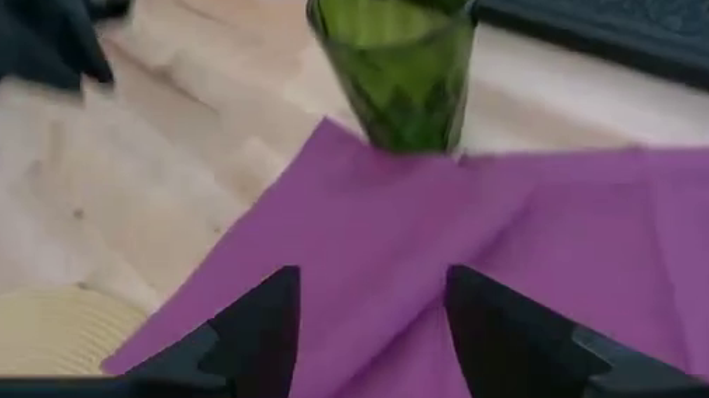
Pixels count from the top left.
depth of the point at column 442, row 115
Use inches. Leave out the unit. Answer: 10.8
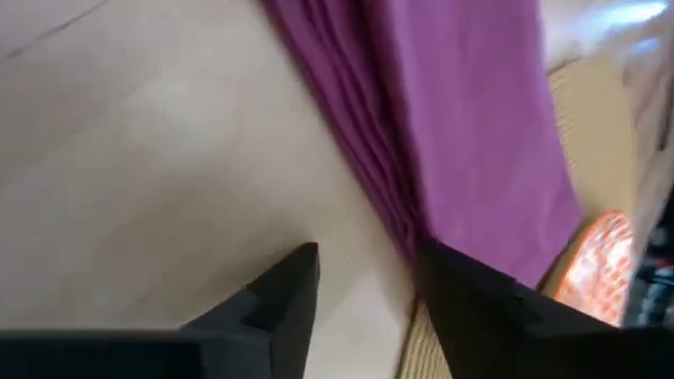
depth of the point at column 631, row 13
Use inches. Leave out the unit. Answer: 10.4
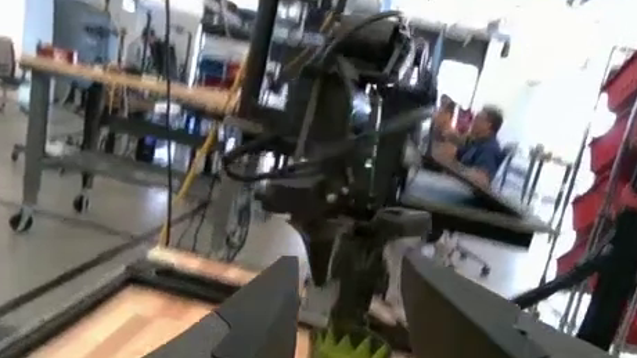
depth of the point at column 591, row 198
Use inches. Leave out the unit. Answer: 94.9
